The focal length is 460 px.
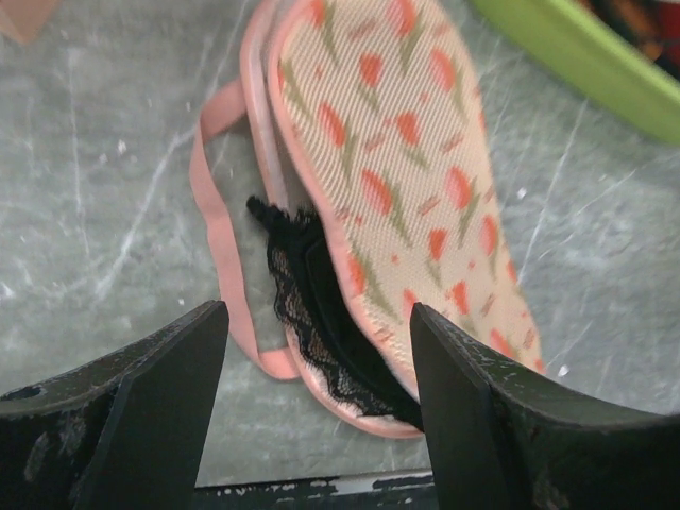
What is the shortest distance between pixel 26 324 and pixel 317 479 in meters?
0.210

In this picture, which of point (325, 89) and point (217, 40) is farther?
point (217, 40)

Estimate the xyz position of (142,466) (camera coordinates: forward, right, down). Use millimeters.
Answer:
(85, -37, 40)

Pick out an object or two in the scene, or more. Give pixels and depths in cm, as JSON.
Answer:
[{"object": "bra", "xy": [312, 308], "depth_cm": 26.7}, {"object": "laundry bag", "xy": [397, 159], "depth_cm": 29.6}, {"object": "green bin", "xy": [621, 85], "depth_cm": 36.6}]

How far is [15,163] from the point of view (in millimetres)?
259

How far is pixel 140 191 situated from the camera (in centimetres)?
28.2

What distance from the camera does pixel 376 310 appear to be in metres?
0.240

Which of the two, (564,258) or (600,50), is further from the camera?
(564,258)

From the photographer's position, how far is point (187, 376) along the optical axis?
11.0 cm

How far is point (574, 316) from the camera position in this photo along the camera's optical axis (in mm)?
405

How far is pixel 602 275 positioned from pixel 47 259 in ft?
1.444

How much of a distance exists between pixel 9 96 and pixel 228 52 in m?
0.132

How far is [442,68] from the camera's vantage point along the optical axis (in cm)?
32.0

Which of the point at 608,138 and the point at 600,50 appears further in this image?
the point at 608,138

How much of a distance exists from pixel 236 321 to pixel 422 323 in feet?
0.626

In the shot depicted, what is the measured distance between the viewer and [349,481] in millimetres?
324

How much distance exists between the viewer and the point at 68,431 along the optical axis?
2.41 inches

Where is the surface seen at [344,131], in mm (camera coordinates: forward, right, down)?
(277, 3, -74)
